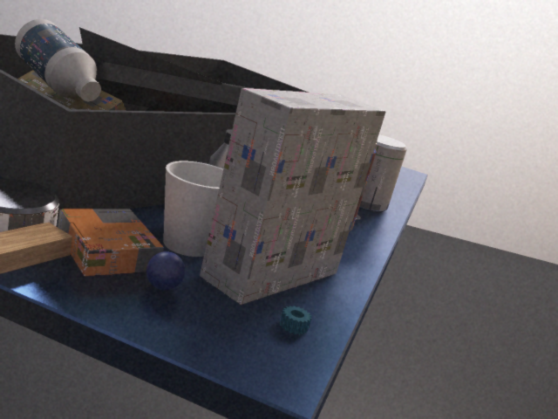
[request] Would you say the point at <166, 86> or the gear at <296, 319> is farther from the camera?
[1] the point at <166, 86>
[2] the gear at <296, 319>
[reply] 1
[request] Find the depth of the box at <288, 190>.
[1] 441.3 cm
[2] 111.5 cm
[3] 221.8 cm
[4] 56.0 cm
[reply] 4
[request] what depth is the point at <438, 320> at
[1] 480.2 cm
[2] 282.0 cm
[reply] 2
